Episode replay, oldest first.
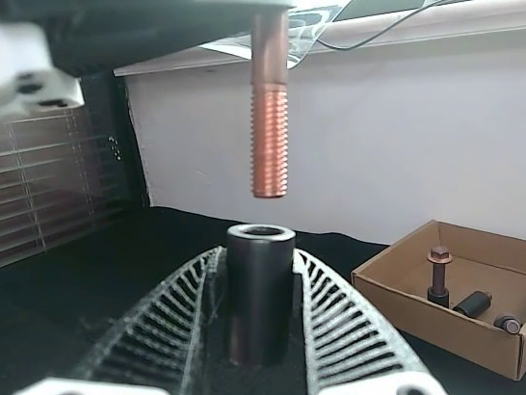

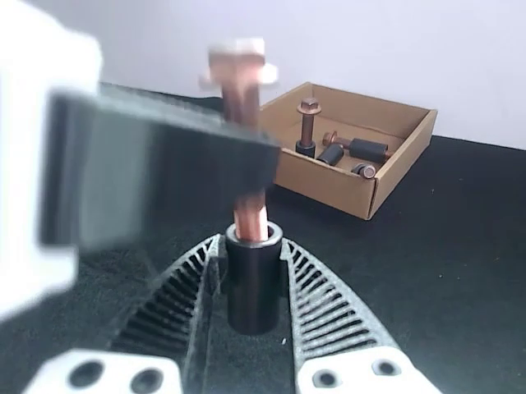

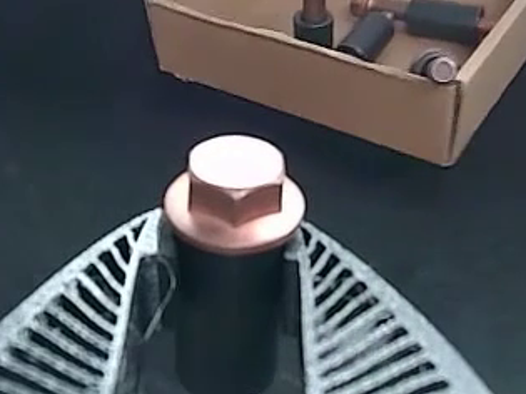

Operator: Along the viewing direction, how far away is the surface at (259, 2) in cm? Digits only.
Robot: 41.2
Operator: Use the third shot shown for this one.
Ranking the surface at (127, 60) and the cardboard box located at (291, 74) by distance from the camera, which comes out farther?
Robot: surface at (127, 60)
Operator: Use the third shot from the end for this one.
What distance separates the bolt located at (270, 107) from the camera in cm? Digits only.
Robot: 12.3
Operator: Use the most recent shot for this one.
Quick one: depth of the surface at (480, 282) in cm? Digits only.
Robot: 26.1
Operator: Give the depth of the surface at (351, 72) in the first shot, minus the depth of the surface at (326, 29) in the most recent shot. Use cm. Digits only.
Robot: 27.3
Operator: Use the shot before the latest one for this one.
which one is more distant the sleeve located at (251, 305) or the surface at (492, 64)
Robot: surface at (492, 64)
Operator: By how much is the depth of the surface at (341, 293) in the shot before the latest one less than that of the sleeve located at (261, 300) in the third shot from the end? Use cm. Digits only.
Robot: 2.5
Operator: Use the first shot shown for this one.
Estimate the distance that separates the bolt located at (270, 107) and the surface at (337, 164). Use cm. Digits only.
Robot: 53.8
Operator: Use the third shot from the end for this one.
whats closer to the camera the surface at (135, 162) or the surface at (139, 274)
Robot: surface at (139, 274)
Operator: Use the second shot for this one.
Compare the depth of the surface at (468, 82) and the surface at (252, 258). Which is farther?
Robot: surface at (468, 82)
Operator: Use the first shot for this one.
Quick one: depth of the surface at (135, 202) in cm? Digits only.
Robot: 94.1
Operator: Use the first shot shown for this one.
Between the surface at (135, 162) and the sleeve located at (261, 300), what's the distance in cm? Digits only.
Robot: 85.7
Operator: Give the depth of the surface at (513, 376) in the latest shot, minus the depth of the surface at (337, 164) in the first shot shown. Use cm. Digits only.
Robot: -41.6
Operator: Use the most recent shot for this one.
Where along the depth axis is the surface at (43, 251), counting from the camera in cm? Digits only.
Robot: 28.9
